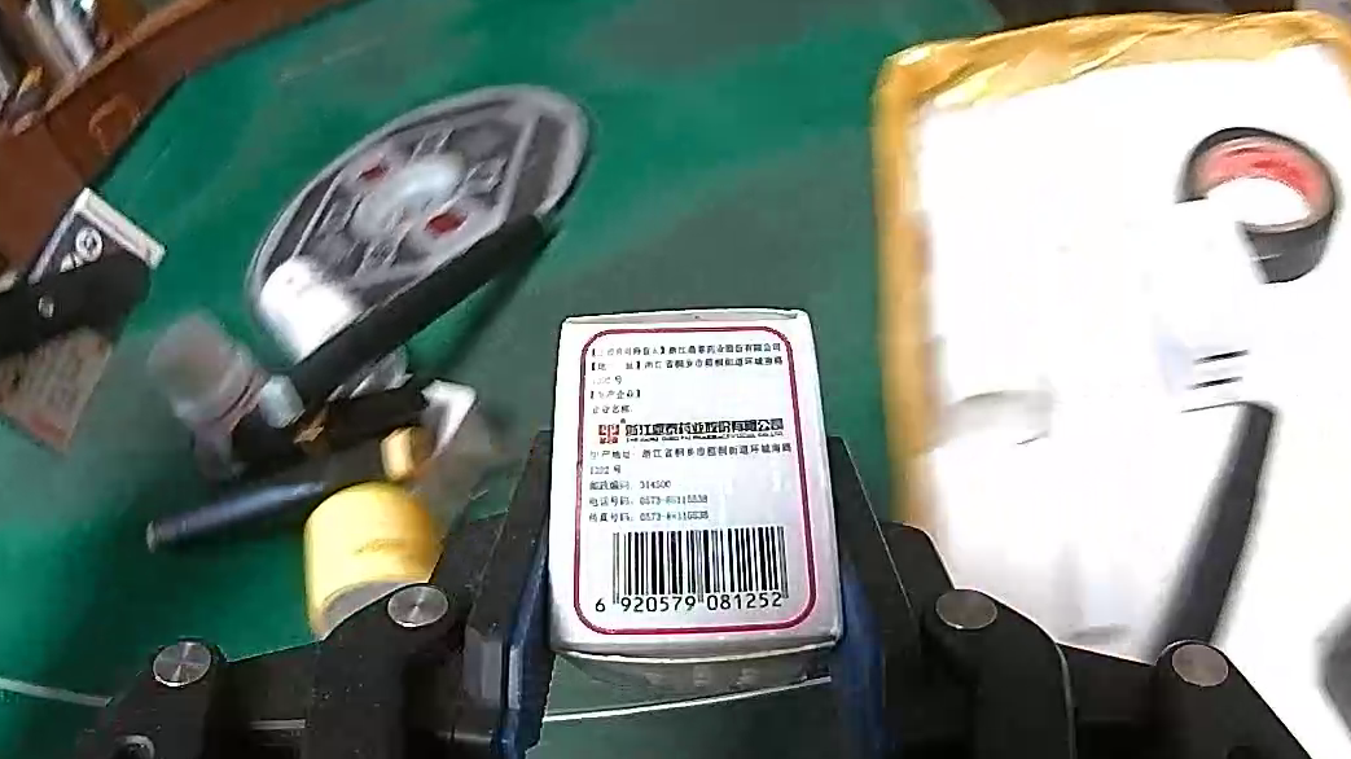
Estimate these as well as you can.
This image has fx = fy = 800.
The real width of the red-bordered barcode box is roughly 1.3 inches.
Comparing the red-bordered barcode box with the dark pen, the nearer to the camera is the red-bordered barcode box.
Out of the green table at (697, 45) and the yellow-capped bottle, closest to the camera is the yellow-capped bottle.
